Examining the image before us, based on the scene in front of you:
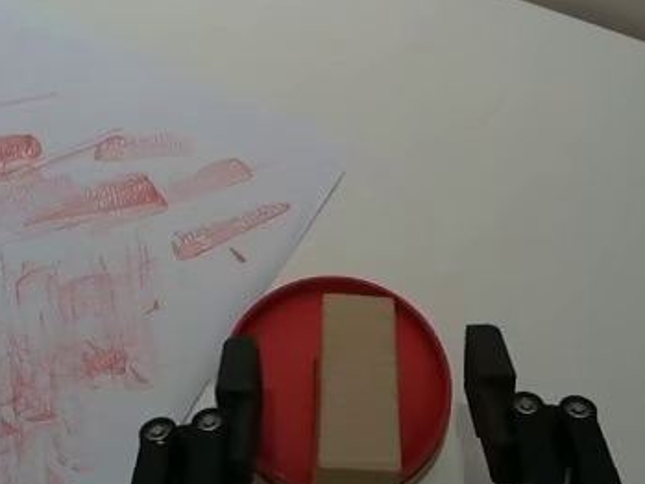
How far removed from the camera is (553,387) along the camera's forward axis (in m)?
0.223

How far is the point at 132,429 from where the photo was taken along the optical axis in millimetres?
202

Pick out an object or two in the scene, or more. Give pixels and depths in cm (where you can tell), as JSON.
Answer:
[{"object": "round red disc", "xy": [279, 364], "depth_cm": 21.3}, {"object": "stamp", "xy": [359, 396]}]

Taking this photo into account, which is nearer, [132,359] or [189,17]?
[132,359]

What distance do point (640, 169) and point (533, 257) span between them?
2.56 inches

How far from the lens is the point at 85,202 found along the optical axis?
0.808 ft

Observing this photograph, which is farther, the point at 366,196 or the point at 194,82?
the point at 194,82

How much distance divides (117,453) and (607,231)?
17.8cm

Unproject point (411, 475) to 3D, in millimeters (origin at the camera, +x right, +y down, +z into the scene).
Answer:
(23, 61, 197)

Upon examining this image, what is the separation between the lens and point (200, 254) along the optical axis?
239 millimetres

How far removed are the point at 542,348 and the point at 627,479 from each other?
4.4 cm

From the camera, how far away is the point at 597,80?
11.94 inches

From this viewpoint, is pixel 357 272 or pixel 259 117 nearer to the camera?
pixel 357 272

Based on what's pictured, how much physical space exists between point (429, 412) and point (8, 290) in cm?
13.0

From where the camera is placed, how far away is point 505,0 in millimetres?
331

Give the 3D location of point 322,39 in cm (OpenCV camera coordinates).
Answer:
(0.0, -8.7, 30.7)

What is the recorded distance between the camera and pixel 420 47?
1.012 feet

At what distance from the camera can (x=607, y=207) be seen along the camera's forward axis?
266 millimetres
